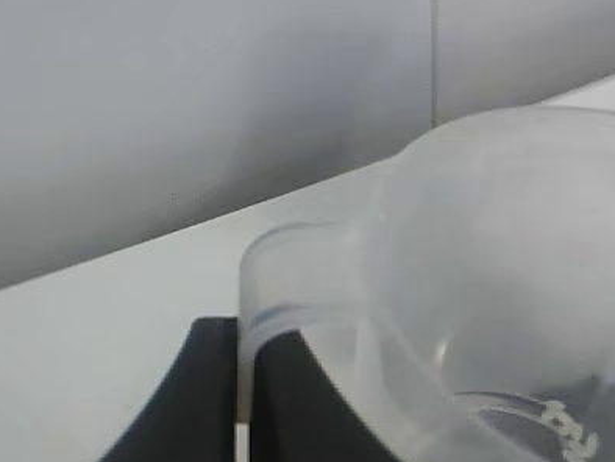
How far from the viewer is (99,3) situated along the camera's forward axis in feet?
1.416

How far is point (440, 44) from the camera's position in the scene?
1.837ft

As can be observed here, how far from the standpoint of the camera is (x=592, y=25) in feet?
2.003

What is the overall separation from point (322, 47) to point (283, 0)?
48 mm

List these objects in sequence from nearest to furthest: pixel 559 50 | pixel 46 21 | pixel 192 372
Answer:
pixel 192 372 < pixel 46 21 < pixel 559 50

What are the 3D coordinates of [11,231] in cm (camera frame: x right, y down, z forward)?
(-19.1, 0.1, 51.2)

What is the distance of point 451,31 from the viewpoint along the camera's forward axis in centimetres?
55.7

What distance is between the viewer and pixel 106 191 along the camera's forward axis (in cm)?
52.3

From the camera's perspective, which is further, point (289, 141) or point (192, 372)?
point (289, 141)

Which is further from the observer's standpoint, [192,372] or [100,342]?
[100,342]

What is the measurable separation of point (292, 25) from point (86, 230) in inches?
7.63

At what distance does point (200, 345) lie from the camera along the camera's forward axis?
0.107 metres

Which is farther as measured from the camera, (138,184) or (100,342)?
(138,184)

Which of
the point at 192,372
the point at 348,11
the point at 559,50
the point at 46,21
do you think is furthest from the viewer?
the point at 559,50

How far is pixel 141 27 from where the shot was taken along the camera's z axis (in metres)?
0.452

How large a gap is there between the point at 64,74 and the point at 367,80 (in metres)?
0.207

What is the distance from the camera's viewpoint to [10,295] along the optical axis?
0.458 meters

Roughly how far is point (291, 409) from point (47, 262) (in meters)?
0.482

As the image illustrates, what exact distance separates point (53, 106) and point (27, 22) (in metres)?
0.058

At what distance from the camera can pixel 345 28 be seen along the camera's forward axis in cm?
51.6

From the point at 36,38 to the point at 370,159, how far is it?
267 millimetres

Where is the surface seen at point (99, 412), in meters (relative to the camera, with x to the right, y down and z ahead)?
(-0.102, 0.089, 0.396)

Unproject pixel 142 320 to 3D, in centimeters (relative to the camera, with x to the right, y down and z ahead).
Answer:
(-9.0, 4.9, 43.9)
